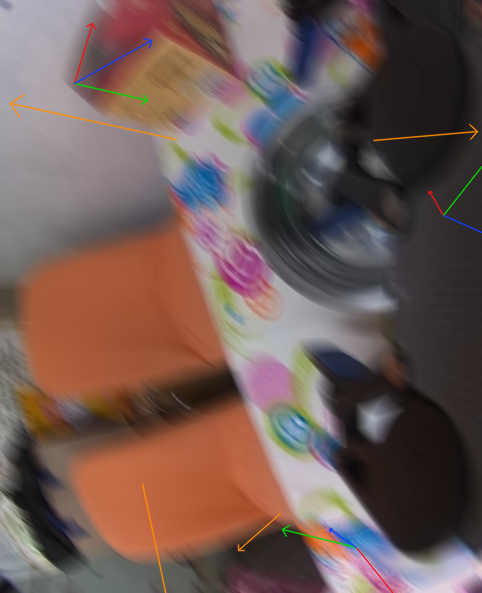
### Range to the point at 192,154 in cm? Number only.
28.6

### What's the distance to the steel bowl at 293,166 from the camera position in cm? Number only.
17.2

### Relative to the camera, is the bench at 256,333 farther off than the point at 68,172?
No

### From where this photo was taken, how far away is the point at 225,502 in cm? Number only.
53.5

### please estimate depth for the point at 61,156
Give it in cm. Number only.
45.5

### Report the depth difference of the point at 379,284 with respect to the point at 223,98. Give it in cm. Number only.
-12.1

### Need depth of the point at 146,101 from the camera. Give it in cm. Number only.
23.7

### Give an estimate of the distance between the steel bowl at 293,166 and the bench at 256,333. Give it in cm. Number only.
14.4

